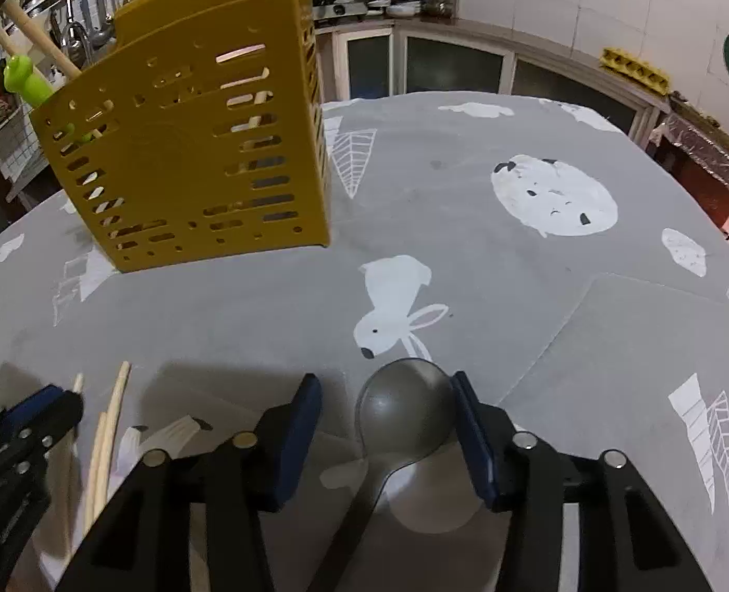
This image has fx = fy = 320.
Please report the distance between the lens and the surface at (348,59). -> approximately 40.0 inches
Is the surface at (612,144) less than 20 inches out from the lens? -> yep
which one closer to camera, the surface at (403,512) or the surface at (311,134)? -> the surface at (403,512)
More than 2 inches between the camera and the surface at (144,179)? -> yep
